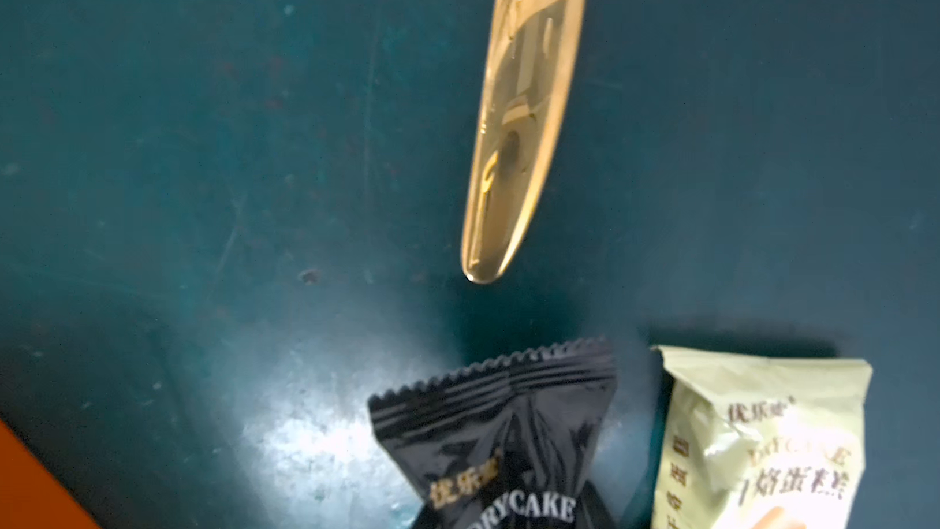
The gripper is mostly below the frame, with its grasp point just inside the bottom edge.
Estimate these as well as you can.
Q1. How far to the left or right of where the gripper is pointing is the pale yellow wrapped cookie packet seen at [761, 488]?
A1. Right: 6.0 cm

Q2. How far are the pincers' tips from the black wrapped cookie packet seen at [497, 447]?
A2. 2.9 cm

